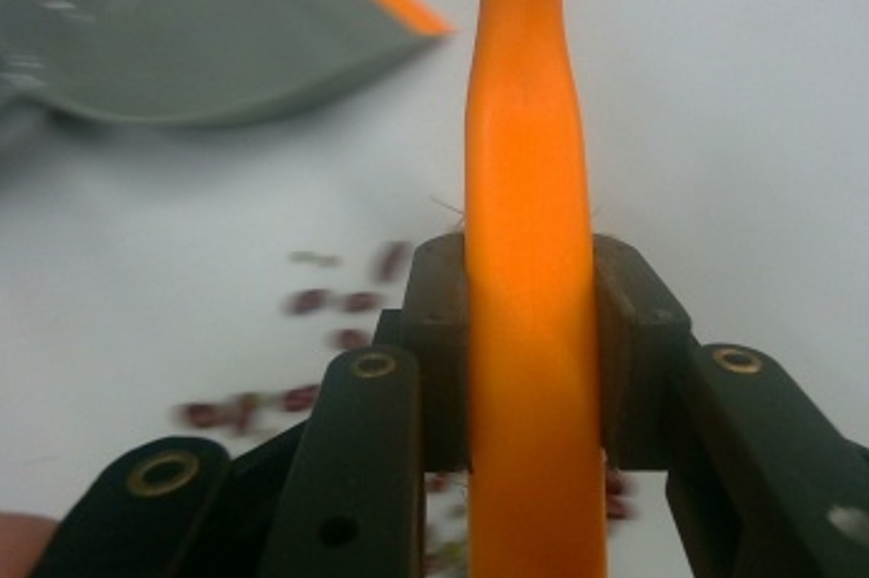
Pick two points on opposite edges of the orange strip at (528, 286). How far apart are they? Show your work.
Real span ≈ 2.0 cm
Edge pixels: (471, 287), (592, 285)
Span in pixels = √((592 − 471)² + (287 − 285)²) = 121 px
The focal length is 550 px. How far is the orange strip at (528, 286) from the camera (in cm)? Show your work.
Depth = focal length × real span / span in pixels = 550 × 2.0 / 121 = 9.1 cm
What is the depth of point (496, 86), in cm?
8.4
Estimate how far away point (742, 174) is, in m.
0.220
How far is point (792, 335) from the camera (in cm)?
19.7
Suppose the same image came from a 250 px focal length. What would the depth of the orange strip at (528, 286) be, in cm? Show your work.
Depth = focal length × real span / span in pixels = 250 × 2.0 / 121 = 4.1 cm
